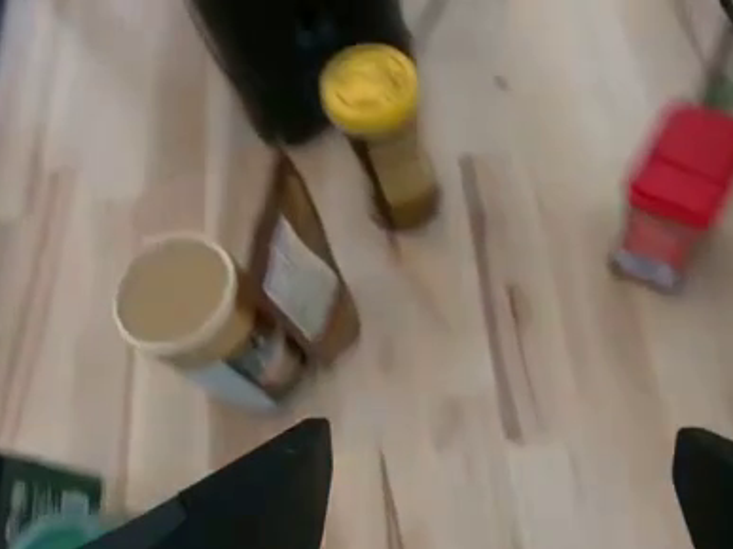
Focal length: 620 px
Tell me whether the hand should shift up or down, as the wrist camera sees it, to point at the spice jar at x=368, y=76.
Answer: up
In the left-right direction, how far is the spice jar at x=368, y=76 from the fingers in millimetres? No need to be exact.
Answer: left by 52 mm
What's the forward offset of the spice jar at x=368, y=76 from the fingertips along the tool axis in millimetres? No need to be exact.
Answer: 237 mm
